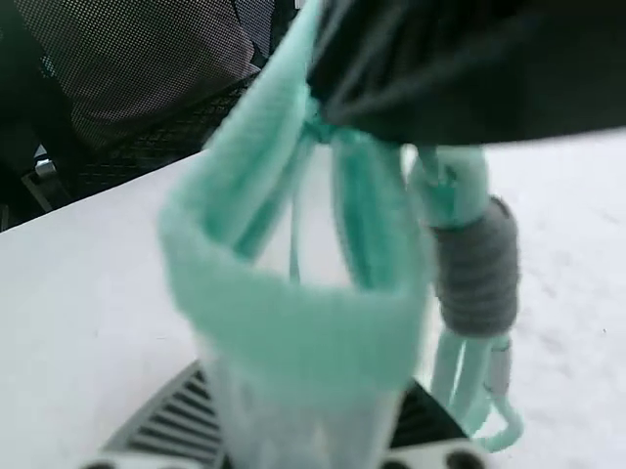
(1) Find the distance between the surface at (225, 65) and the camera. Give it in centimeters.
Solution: 91.8
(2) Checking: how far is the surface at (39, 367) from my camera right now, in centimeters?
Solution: 31.2
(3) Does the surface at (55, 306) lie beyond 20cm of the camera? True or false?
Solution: True
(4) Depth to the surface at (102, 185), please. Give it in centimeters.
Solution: 75.4
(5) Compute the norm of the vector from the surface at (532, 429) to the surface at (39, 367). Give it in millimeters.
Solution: 316
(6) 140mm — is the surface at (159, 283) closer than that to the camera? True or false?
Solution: False
